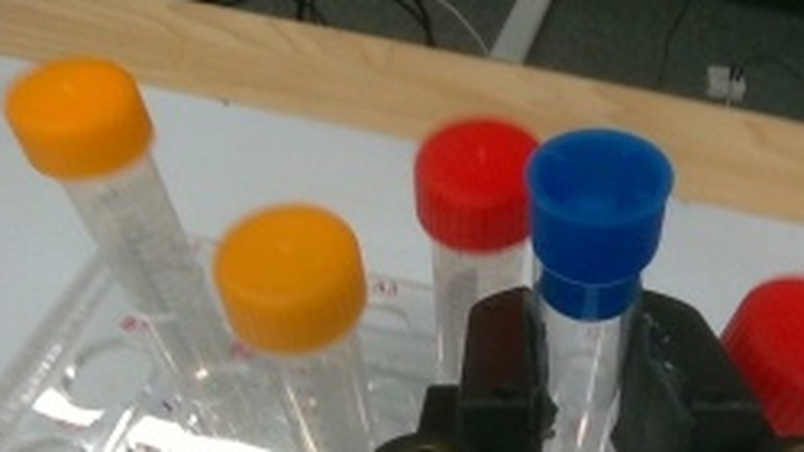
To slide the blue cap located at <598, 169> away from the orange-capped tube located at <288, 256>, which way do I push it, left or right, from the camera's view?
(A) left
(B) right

B

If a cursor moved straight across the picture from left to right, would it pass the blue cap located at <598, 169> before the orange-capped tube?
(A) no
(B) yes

A

